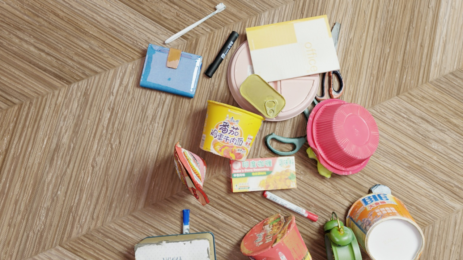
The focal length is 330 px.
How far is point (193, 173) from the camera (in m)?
0.65
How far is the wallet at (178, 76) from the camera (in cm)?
79.2
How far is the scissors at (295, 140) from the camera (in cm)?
82.2
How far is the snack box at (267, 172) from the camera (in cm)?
79.6
